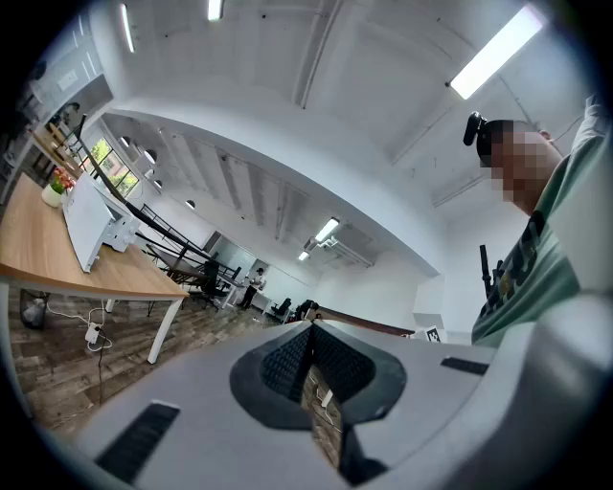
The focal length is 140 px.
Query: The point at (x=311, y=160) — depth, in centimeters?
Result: Approximately 138.2 cm.
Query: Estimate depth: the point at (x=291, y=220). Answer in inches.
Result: Depth: 202.1 in.
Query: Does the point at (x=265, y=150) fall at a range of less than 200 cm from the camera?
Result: yes
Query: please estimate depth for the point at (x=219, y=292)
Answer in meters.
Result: Around 3.162 m.
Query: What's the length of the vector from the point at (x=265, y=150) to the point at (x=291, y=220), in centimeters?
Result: My estimate is 387.0 cm.
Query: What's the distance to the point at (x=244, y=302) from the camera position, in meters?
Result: Around 4.841 m.
